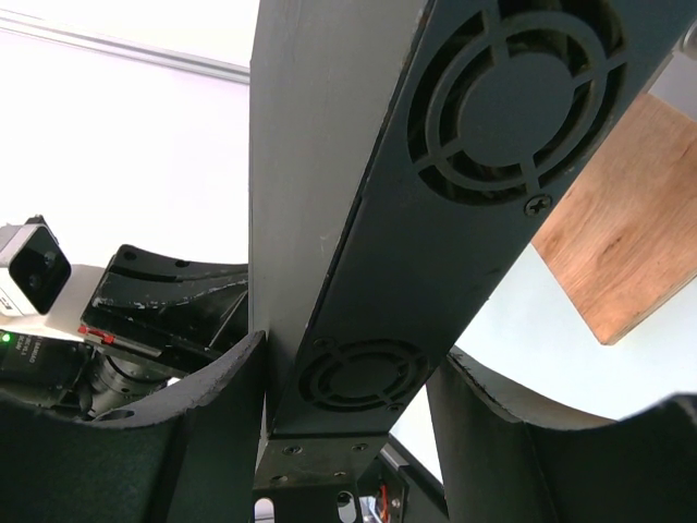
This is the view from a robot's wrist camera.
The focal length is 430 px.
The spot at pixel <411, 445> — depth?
approximately 26.6 in
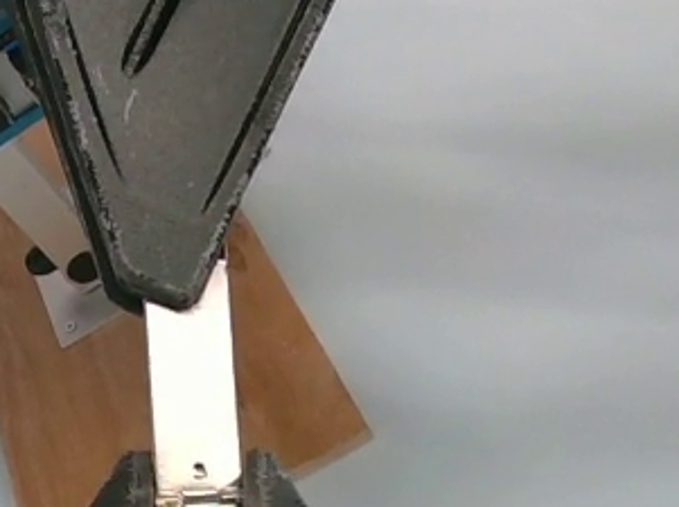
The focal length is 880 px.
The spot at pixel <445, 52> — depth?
approximately 26.9 in
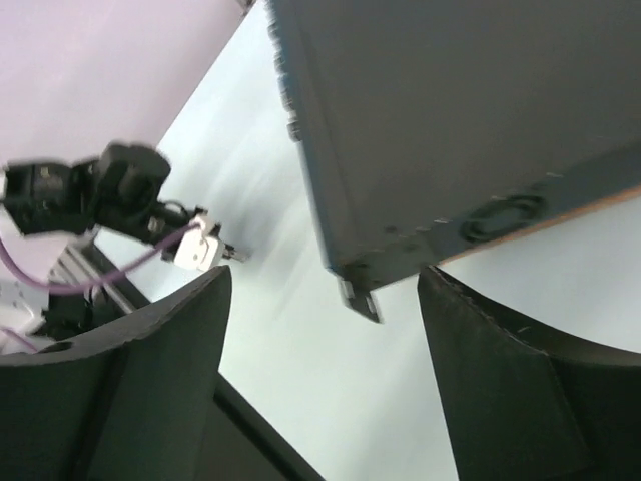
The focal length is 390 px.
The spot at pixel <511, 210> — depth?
approximately 6.6 in
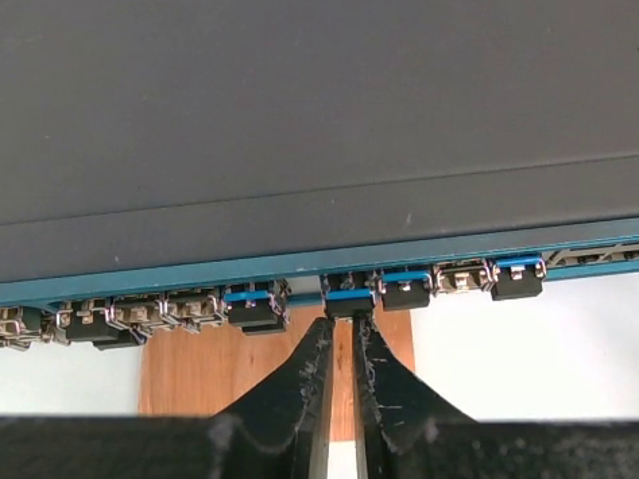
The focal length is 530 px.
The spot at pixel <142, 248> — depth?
approximately 5.2 in
